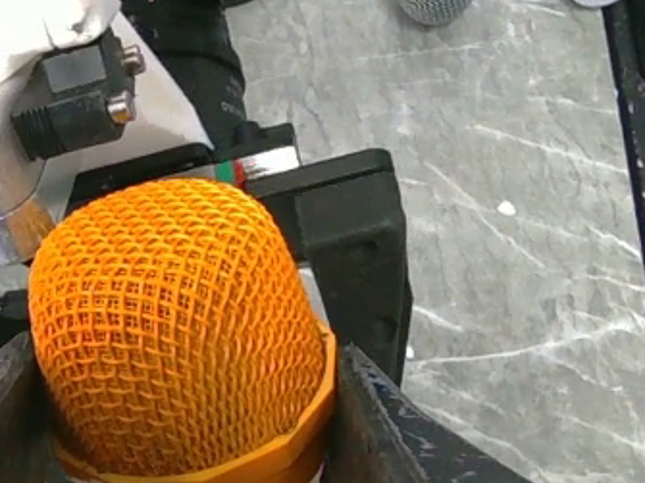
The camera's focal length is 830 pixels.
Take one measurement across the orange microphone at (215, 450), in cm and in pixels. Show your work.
Real span ≈ 4.1 cm
Edges: (60, 459), (322, 445)
Apparent span = sqrt((322 - 60)^2 + (459 - 445)^2) = 262 px
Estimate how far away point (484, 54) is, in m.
0.535
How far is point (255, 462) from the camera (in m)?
0.122
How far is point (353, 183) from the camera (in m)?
0.170
